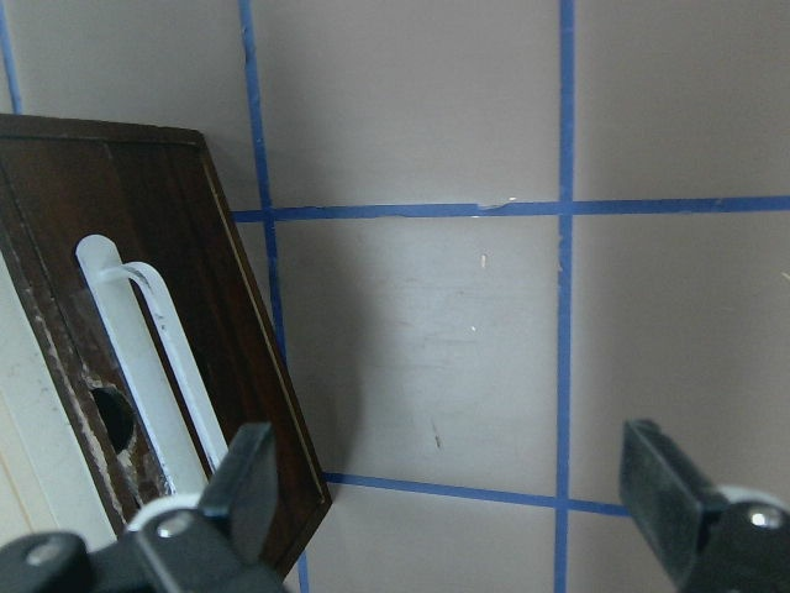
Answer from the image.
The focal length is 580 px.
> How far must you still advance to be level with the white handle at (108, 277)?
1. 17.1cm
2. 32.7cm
1
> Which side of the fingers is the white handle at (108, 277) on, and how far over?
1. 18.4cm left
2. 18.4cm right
1
